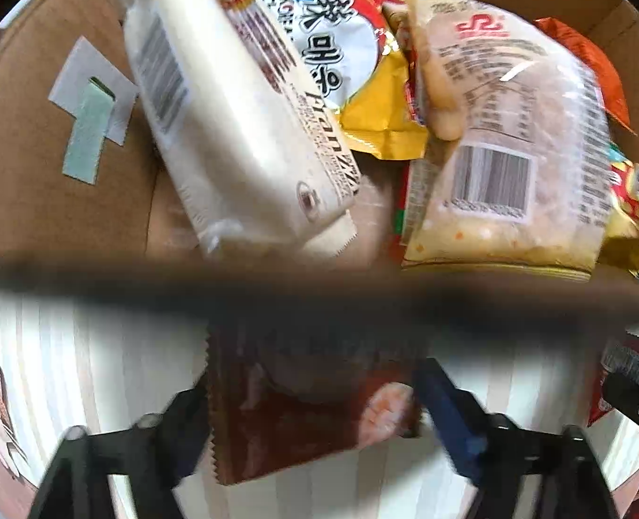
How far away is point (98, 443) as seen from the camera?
0.048 metres

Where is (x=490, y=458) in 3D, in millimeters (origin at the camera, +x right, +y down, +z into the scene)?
(42, 48, 49)

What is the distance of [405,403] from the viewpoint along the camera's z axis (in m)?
0.094

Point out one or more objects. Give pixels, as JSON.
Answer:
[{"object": "cardboard box", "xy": [15, 189]}, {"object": "dark red shrimp-snack packet", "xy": [303, 416]}]

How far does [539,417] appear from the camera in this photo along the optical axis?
0.310ft

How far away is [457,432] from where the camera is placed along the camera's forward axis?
0.064 metres

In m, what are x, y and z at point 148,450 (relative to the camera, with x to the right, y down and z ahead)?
(-0.041, 0.044, 0.048)

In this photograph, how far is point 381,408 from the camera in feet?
0.297

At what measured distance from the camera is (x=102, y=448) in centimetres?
4.7

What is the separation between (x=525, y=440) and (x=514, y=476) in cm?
1.7

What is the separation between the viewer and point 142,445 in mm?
49

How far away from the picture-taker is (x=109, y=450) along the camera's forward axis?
0.153ft
